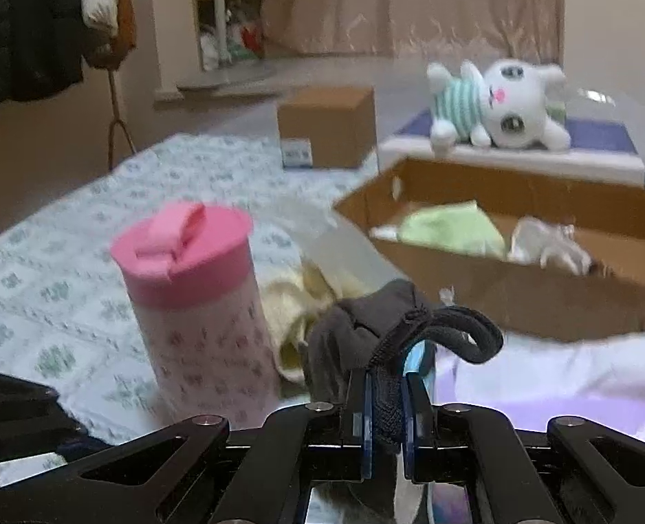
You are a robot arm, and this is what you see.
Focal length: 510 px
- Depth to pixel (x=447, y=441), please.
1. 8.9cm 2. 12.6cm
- 1
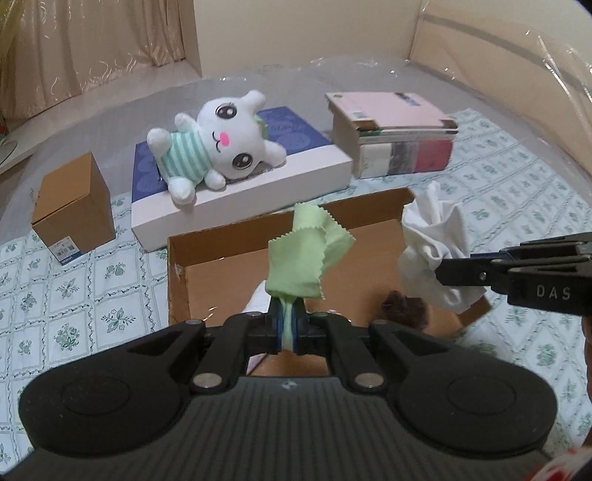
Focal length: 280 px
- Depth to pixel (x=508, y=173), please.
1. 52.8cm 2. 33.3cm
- 1
